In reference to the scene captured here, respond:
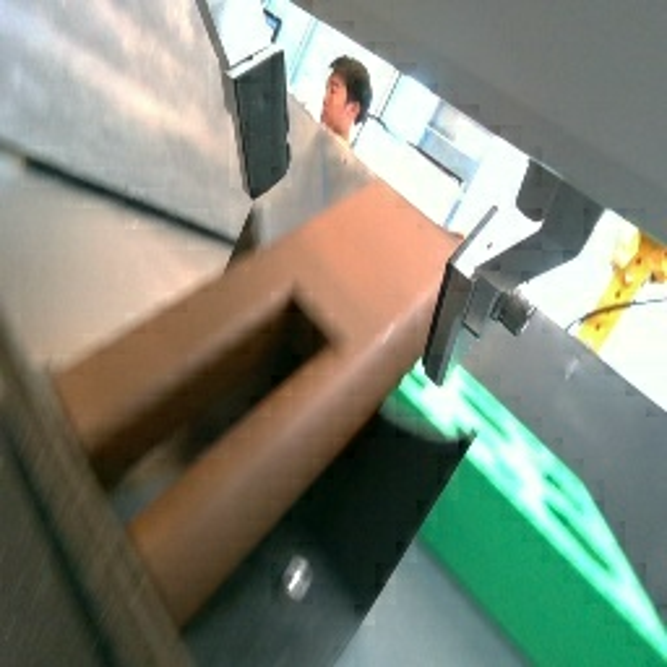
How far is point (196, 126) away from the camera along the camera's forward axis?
0.405 metres

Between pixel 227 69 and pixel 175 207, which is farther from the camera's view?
pixel 175 207

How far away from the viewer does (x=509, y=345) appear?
53.4 centimetres

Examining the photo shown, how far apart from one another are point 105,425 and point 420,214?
140 millimetres

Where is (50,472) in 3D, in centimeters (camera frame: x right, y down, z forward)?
(-5.5, 2.1, 8.0)

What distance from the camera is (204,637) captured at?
0.110 metres

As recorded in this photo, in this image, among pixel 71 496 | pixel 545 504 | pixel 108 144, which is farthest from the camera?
pixel 108 144

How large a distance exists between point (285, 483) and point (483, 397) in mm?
322

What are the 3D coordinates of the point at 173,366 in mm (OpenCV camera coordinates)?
(-46, 7, 123)

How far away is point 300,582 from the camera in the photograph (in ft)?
0.447

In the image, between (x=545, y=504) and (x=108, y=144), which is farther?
(x=108, y=144)

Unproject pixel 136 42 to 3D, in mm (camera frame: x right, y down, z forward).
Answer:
(-165, -191, 353)

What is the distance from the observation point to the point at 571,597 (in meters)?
0.206

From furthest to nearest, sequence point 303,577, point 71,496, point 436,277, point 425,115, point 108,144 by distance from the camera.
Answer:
point 425,115, point 108,144, point 436,277, point 303,577, point 71,496

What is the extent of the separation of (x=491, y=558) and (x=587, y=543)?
8.7cm

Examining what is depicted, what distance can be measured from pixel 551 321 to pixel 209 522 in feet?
1.749

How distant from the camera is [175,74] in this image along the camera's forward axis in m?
0.389

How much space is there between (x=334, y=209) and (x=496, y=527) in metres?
0.155

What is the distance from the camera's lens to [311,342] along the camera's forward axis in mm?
146

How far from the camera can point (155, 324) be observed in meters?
0.130

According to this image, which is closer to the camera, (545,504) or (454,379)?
(545,504)

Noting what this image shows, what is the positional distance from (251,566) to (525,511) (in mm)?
152

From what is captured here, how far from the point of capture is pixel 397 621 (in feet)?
0.574
